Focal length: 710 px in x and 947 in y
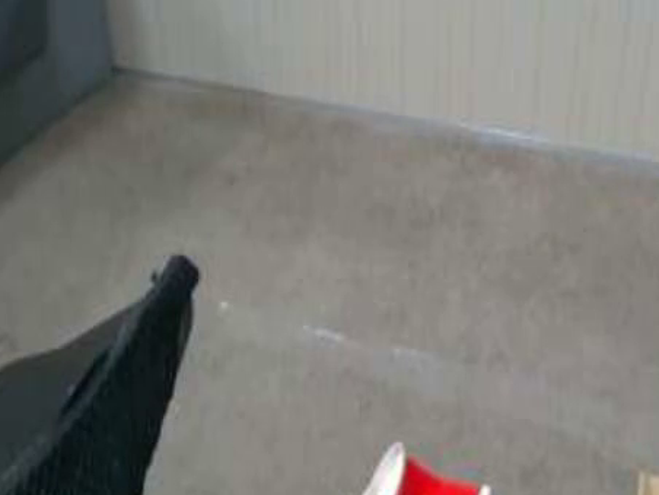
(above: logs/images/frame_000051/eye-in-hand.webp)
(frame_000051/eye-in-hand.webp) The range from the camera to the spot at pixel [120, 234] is 88.8 centimetres.
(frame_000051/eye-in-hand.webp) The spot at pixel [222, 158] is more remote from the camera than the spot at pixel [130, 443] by 90.6 centimetres.
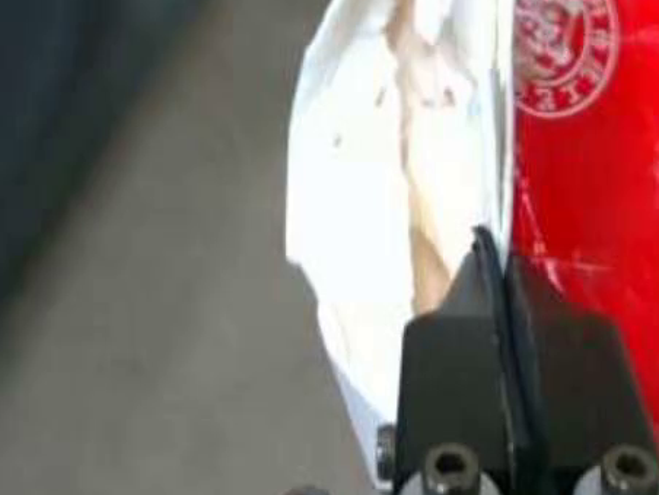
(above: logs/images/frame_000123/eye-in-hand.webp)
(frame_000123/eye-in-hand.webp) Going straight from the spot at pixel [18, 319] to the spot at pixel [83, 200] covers 13.5 centimetres.
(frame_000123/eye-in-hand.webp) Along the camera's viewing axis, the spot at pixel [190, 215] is 81.9 centimetres out.
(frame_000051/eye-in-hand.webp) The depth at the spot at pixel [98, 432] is 10.0 centimetres.
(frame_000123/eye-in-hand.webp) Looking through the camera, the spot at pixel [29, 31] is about 82.7 centimetres away.
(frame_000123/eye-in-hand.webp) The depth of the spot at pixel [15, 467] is 71.2 centimetres.
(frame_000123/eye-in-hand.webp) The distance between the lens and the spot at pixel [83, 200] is 91.4 centimetres.
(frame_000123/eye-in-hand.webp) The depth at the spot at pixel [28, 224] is 87.5 centimetres.
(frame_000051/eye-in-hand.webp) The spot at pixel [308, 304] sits 77.1 centimetres from the camera.
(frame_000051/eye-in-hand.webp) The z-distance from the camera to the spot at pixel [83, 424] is 9.6 centimetres.
